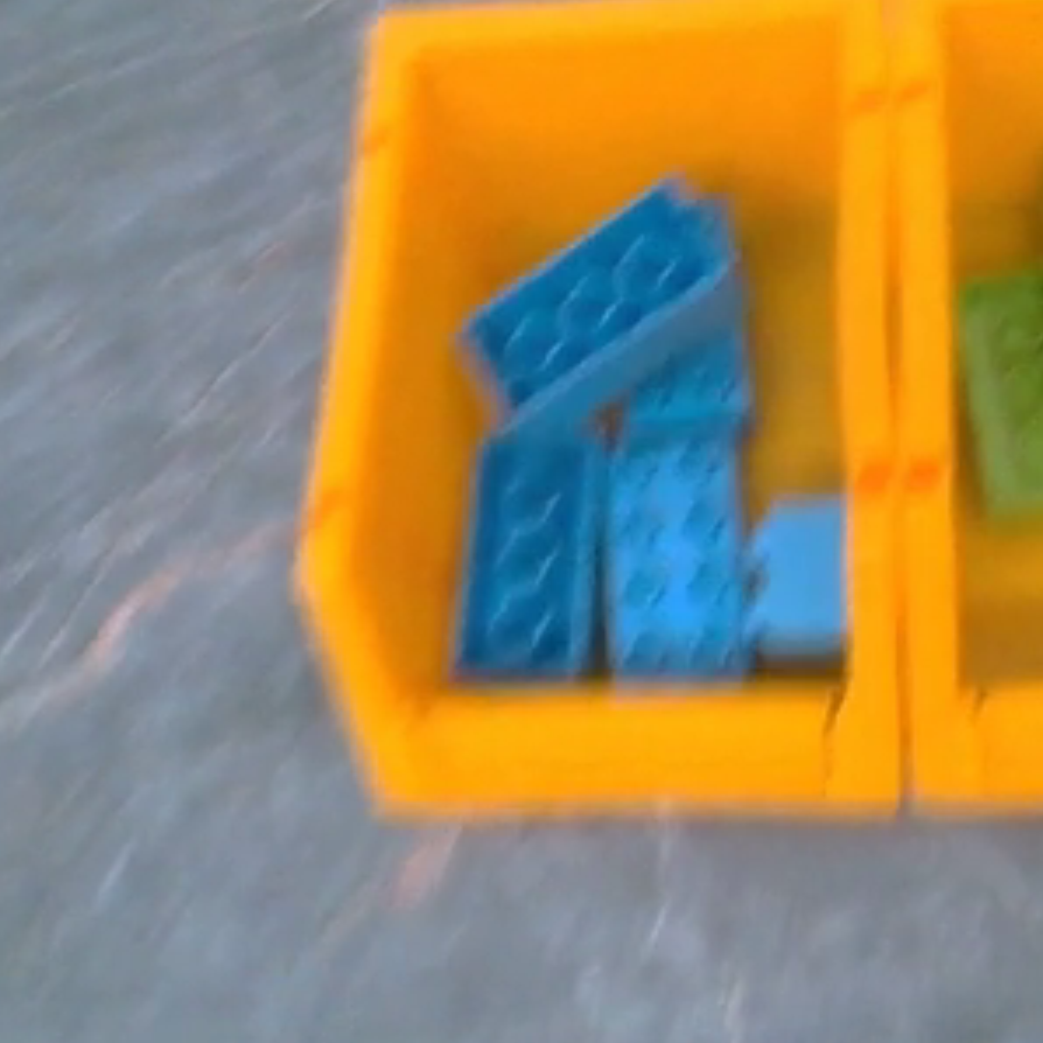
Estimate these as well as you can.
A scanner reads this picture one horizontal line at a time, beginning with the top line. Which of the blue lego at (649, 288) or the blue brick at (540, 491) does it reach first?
the blue lego

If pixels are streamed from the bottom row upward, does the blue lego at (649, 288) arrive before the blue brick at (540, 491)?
no

